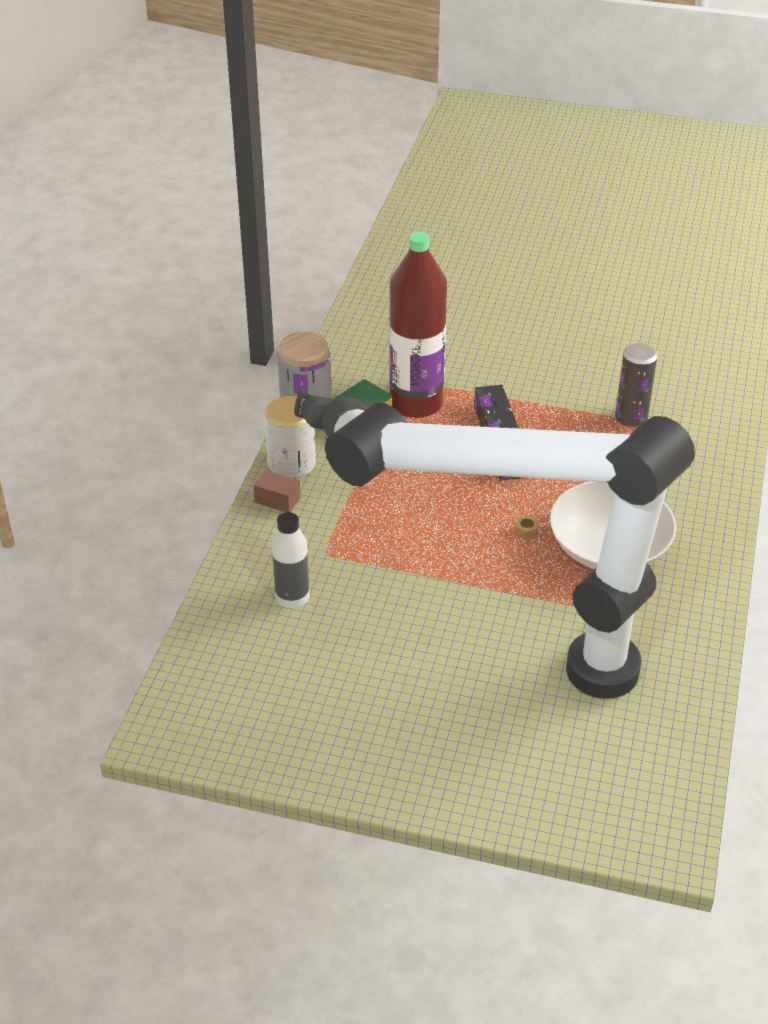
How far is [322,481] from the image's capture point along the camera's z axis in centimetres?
228.8

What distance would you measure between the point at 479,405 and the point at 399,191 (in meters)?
0.72

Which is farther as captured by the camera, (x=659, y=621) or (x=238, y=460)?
(x=238, y=460)

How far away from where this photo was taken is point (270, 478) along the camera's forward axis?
223.9 cm

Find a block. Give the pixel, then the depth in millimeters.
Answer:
(277,491), 2217 millimeters

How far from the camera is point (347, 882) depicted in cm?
266.5

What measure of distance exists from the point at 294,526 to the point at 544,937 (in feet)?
3.31

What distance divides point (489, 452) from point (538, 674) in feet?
1.26

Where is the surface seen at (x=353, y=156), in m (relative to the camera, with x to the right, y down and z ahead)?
(-0.094, -1.091, 4.567)

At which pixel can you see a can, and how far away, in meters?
[635, 384], 2.320 meters

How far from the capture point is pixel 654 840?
180.5 centimetres

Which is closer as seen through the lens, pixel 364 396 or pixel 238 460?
pixel 364 396

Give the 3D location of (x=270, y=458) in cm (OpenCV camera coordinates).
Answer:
(-17.4, -8.2, 228.1)

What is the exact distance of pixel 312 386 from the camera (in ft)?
7.66

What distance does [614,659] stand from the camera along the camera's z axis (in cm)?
194.4

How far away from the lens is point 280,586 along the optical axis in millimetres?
2067

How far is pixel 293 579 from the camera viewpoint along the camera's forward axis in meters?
2.05

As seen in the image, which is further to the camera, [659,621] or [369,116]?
[369,116]

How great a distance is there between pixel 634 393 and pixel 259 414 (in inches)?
58.50
